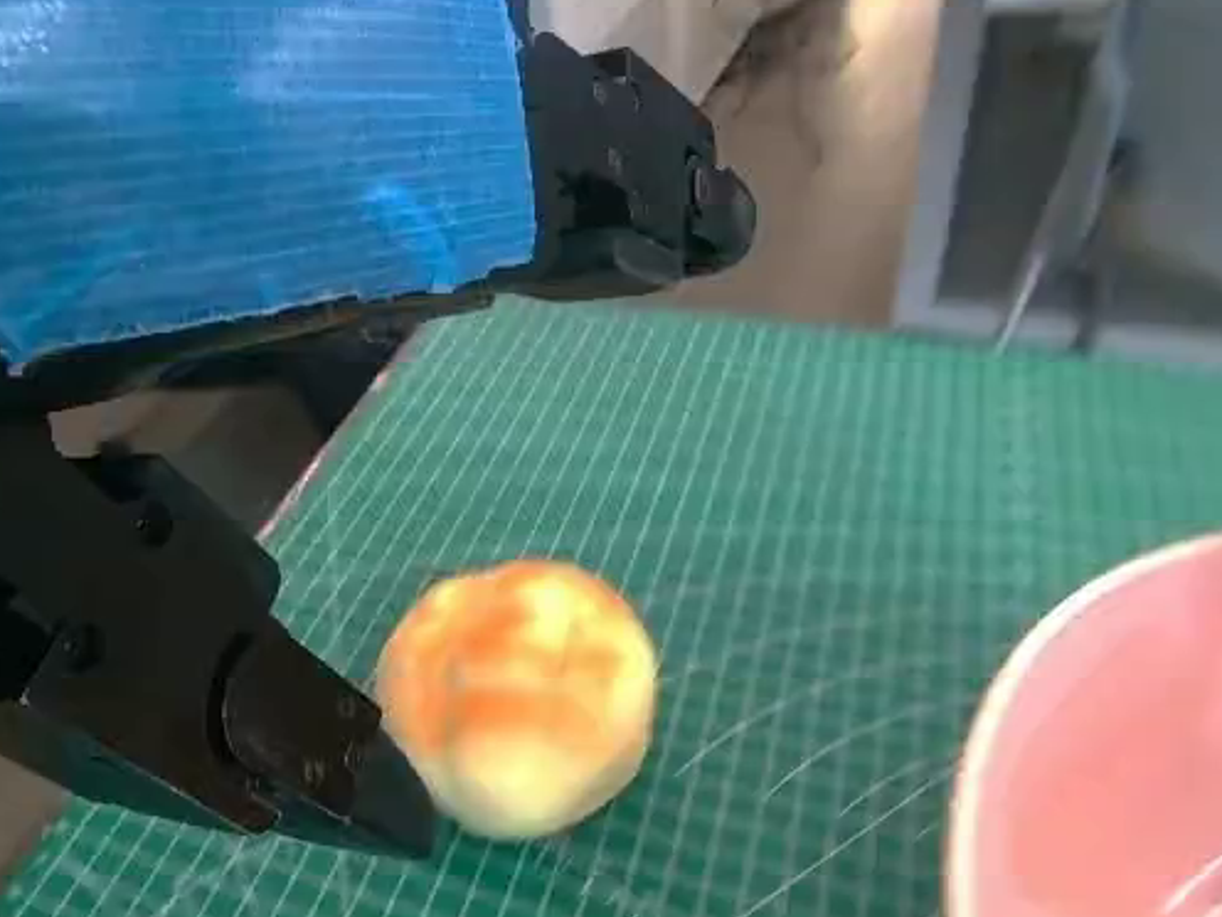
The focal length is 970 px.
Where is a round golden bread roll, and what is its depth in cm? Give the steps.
Pixel: (516, 696)
Edges: (452, 577), (597, 806)
Span in the image = sqrt((597 - 452)^2 + (806 - 577)^2) = 271 px
Actual span ≈ 7.5 cm
Distance from the camera = focal length * actual span / span in the image = 970 * 7.5 / 271 = 26.8 cm
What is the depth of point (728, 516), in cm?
34.9
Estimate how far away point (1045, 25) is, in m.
1.05
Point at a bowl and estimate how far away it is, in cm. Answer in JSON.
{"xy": [1154, 812], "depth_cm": 21.2}
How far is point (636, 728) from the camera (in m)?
0.25
